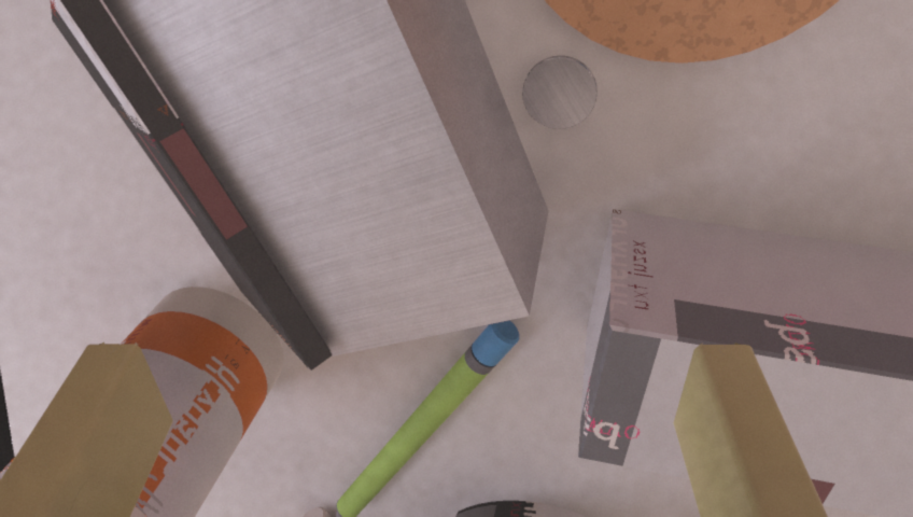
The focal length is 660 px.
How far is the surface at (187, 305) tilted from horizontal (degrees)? Roughly 90 degrees
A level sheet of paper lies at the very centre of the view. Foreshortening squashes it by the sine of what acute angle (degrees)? Roughly 54 degrees
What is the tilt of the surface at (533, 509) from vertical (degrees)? Roughly 13 degrees
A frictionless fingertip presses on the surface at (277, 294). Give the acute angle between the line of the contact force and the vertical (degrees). Roughly 46 degrees
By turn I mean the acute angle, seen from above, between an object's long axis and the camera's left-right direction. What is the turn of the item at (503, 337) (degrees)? Roughly 60 degrees
